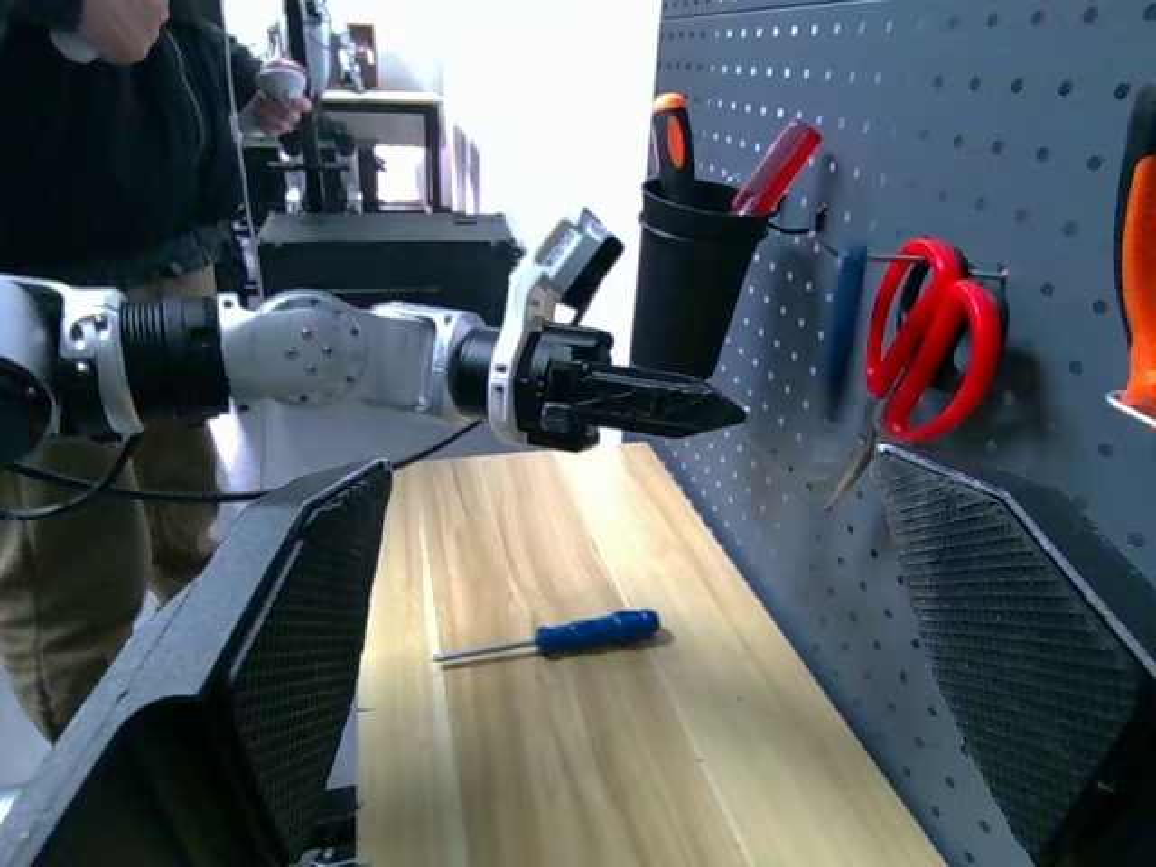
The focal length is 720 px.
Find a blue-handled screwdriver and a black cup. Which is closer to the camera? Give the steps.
Blue-handled screwdriver: at (624, 627), depth: about 48.6 cm
Black cup: at (696, 251), depth: about 41.5 cm
Compare the depths: 41.5 < 48.6
Closer: black cup
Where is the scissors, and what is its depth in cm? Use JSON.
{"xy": [952, 307], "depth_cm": 28.2}
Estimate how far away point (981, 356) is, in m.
0.265
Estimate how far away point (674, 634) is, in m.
0.496
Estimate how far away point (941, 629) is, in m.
0.088
